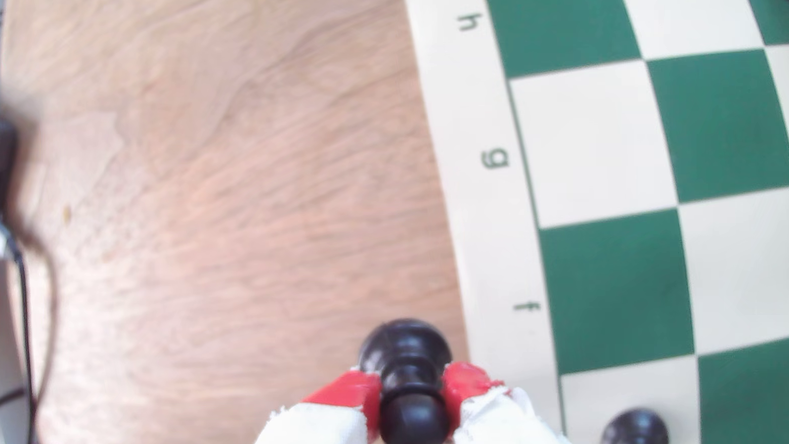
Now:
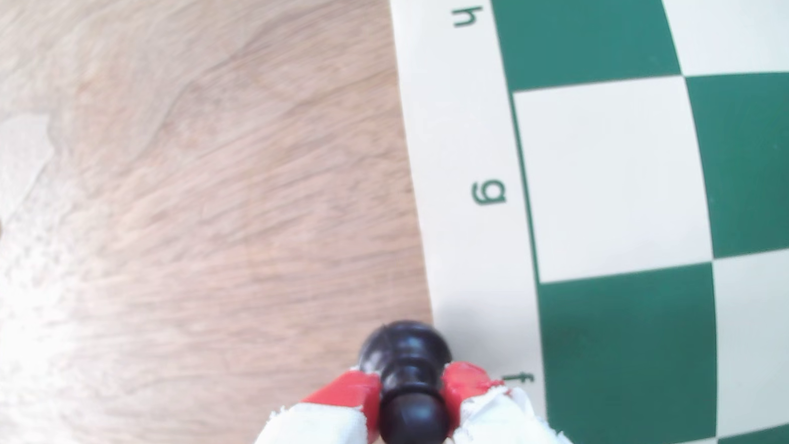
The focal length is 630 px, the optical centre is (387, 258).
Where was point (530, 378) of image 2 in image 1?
[536, 306]
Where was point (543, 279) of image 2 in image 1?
[542, 225]
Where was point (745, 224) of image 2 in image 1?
[704, 175]
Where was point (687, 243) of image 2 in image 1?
[656, 192]
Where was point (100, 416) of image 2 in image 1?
[168, 371]
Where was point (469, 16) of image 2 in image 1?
[471, 22]
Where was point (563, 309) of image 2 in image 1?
[560, 250]
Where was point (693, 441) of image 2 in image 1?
[675, 357]
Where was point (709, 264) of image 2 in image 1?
[675, 208]
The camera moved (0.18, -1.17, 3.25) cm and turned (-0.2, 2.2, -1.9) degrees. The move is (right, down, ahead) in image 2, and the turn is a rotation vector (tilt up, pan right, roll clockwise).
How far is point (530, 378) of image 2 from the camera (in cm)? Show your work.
In image 1: (536, 306)
Lens distortion: small
Corrected for the turn = (536, 306) rotated by (0.2, -2.2, 1.9) degrees = (509, 308)
Parallax in y = 308 - 378 = -70 px
Pixels from centre = 308 - 258 = 50 px
Depth = (focal length * move down - pixels from centre * move ahead) / parallax = (630 * (-1.17) - 50 * 3.25) / (-70) = (-737.1 - 162.5) / (-70) = -899.6 / (-70) = 12.9 cm
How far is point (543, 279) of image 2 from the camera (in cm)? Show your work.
In image 1: (542, 225)
Lens distortion: small
Corrected for the turn = (542, 225) rotated by (0.2, -2.2, 1.9) degrees = (518, 228)
Parallax in y = 228 - 279 = -51 px
Pixels from centre = 228 - 258 = -30 px
Depth = (focal length * move down - pixels from centre * move ahead) / parallax = (630 * (-1.17) - (-30) * 3.25) / (-51) = (-737.1 - (-97.5)) / (-51) = -639.6 / (-51) = 12.5 cm
